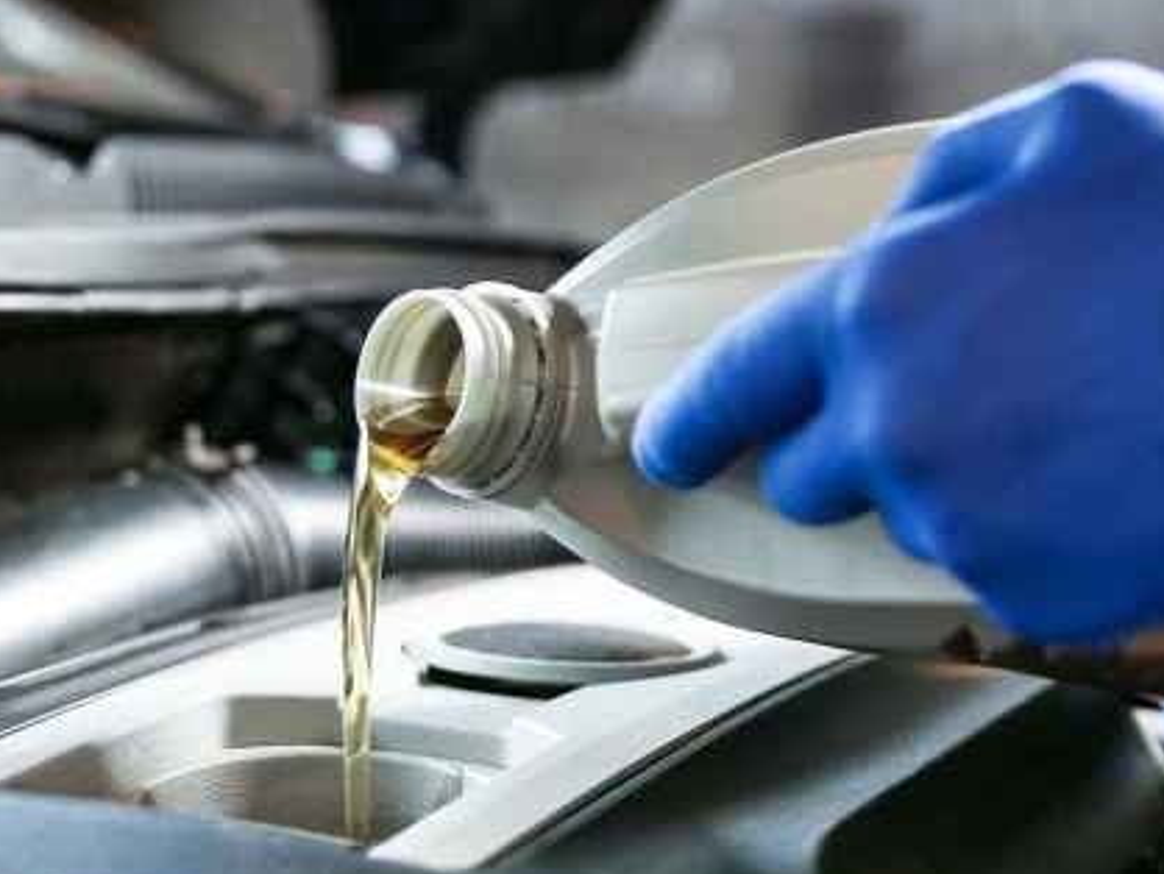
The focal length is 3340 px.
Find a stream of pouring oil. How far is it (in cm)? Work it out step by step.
Location: (368, 519)
Edges: (352, 841), (396, 391)
Size in the image = √((396 − 352)² + (841 − 391)²) = 452 px
True size ≈ 11.6 cm
Depth = focal length × true size ÷ size in the image = 3340 × 11.6 ÷ 452 = 85.7 cm
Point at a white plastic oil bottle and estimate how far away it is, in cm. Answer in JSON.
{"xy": [870, 597], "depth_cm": 79.9}
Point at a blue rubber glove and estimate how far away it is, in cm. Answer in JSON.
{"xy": [1129, 366], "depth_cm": 69.8}
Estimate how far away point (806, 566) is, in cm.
80.9
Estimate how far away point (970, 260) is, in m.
0.71
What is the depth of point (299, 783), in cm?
88.5
